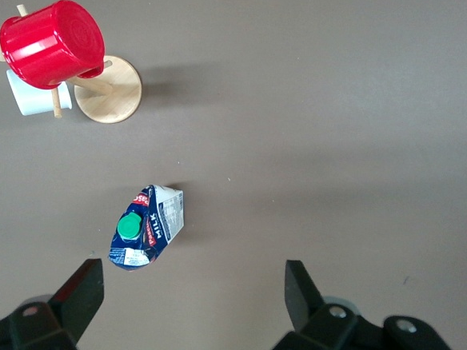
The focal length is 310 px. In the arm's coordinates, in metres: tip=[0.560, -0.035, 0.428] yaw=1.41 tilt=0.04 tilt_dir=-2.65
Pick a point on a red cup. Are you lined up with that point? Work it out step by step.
Red cup: at (52, 45)
Going straight down, the gripper lands at: (214, 181)
Error right in the picture: about -0.135 m
Error up in the picture: about 0.164 m
Picture right, in the arm's axes = (cos(yaw), sin(yaw)) = (cos(1.41), sin(1.41)) = (0.160, 0.987)
Picture up, in the arm's axes = (-sin(yaw), cos(yaw)) = (-0.987, 0.160)
Move = error right * picture right + error up * picture up = -0.135 * (0.160, 0.987) + 0.164 * (-0.987, 0.160) = (-0.183, -0.107) m
Goal = tip + move = (0.560, -0.035) + (-0.183, -0.107) = (0.377, -0.142) m
Distance to move = sqrt((-0.183)^2 + (-0.107)^2) = 0.212 m
Lined up (within 0.02 m)? 0.212 >= 0.02, so no
